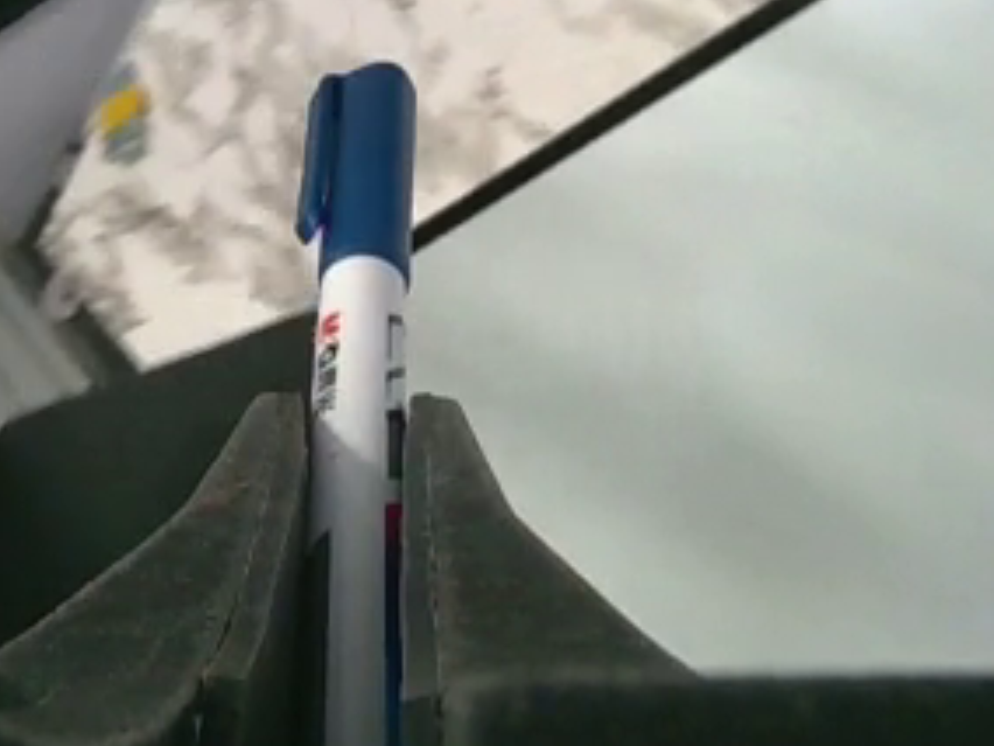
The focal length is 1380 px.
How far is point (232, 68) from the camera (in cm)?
69.2
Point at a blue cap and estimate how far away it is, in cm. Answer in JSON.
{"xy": [358, 176], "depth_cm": 16.8}
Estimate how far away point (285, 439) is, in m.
0.124
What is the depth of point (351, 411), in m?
0.133
